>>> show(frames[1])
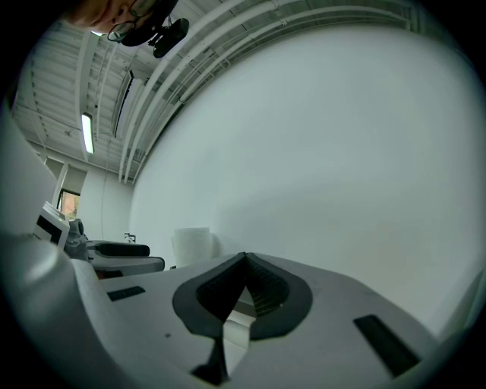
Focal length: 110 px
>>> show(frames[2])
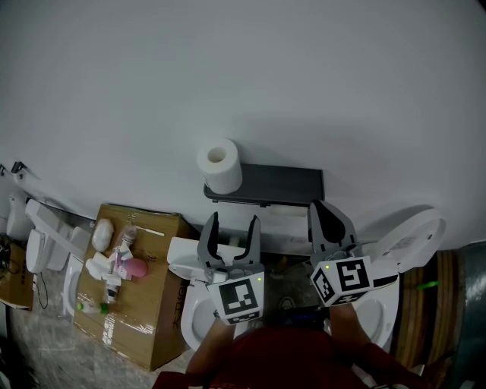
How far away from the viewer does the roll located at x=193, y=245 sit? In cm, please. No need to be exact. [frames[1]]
Approximately 22 centimeters.

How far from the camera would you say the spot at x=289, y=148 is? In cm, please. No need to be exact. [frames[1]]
It's about 23 centimeters away.

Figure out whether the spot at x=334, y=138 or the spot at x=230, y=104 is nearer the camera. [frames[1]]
The spot at x=334, y=138 is nearer.

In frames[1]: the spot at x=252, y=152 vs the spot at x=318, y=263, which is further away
I think the spot at x=252, y=152.

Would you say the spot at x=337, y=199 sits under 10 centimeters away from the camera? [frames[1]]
nope

